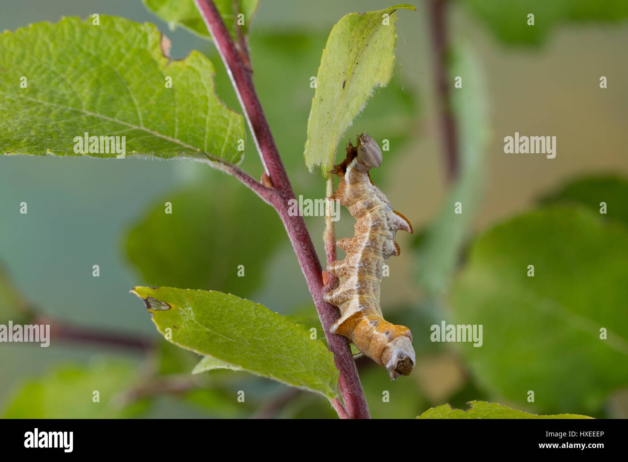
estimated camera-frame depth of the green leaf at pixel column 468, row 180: 13.4 centimetres
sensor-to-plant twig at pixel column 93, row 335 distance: 16.4 centimetres
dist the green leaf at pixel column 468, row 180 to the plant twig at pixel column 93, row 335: 7.7 centimetres
